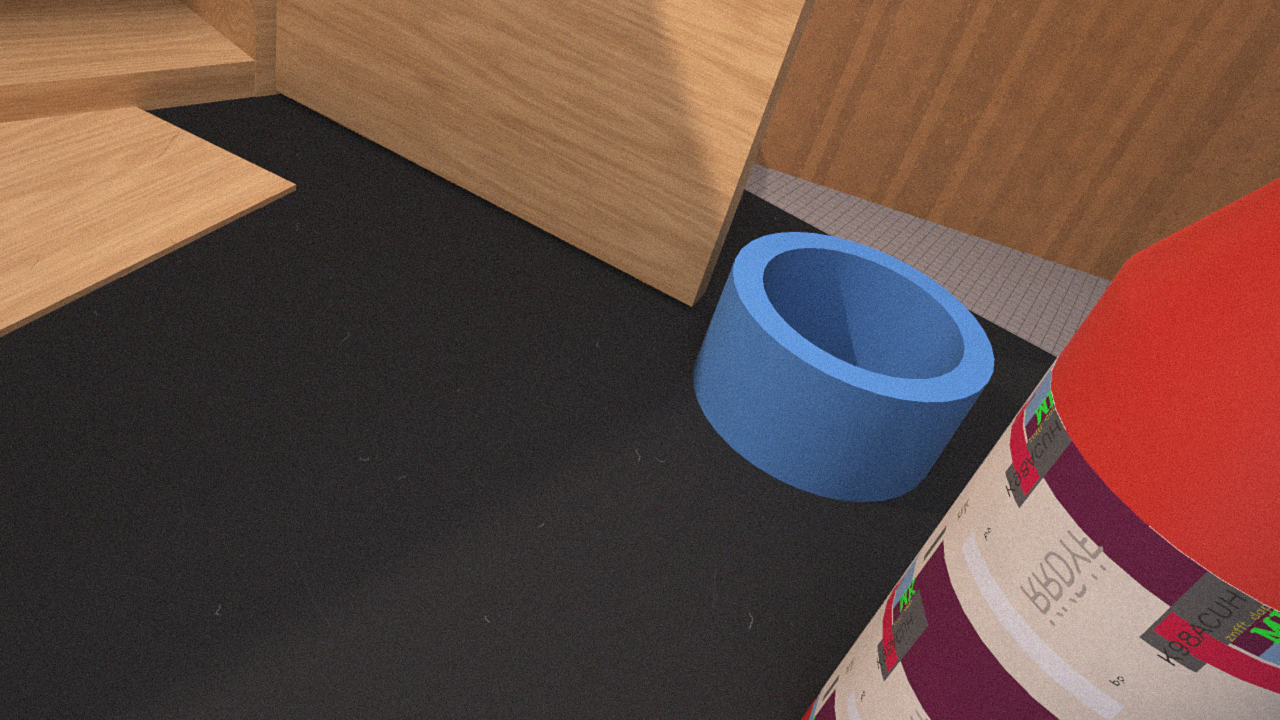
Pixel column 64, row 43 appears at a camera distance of 0.38 meters.
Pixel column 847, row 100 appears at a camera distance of 2.63 meters.
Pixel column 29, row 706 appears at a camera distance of 0.19 meters.
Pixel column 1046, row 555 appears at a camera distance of 0.15 meters.
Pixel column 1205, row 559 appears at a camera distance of 0.13 meters.
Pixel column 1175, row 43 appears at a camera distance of 2.39 meters.
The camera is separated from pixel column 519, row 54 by 0.36 meters.
